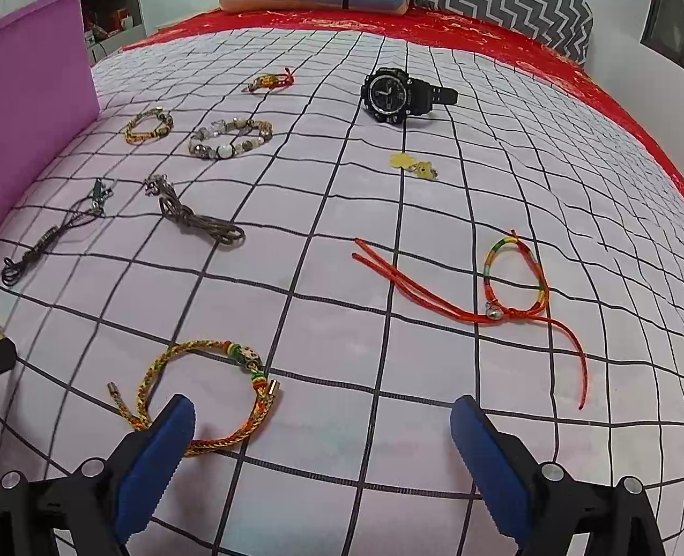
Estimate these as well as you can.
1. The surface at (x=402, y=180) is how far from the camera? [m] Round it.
0.22 metres.
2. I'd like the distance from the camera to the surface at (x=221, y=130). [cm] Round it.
25 centimetres.
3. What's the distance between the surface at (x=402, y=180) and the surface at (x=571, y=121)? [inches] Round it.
17 inches.
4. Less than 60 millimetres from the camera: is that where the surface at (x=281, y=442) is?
No.
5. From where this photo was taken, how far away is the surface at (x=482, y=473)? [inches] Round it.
3 inches.
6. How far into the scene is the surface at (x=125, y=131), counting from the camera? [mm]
259 millimetres.
